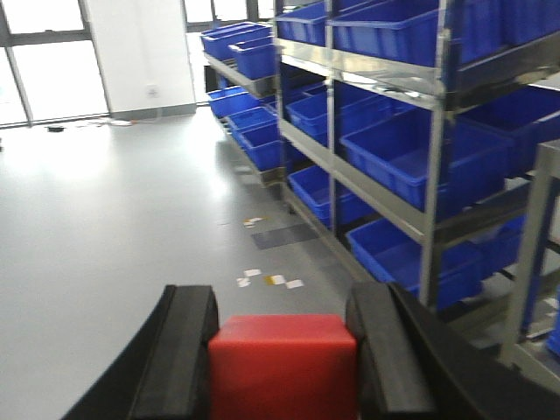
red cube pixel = 282,364
